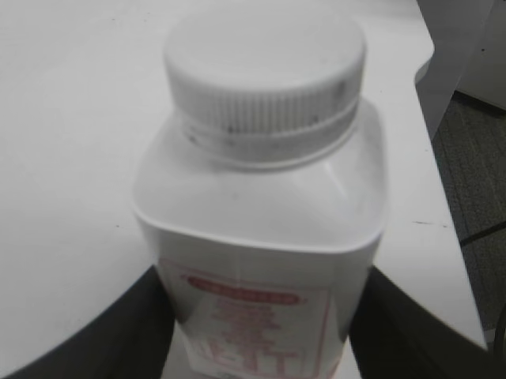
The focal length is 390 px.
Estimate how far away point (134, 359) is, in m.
0.085
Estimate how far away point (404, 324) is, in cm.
8.4
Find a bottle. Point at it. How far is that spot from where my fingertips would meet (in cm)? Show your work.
Where the fingertips would meet: at (261, 291), depth ≈ 12.0 cm
Bottle: at (261, 291), depth ≈ 8.5 cm
Ahead = object depth − fingertip depth = 8.5 − 12.0 = -3.5 cm
Right of the fingertips ≈ -0.1 cm
Down from the fingertips ≈ -1.0 cm
Straight-line distance = √(ahead² + right² + down²) = √((-3.5)² + (-0.1)² + (-1.0)²) = 3.6 cm
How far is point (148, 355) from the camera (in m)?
0.094
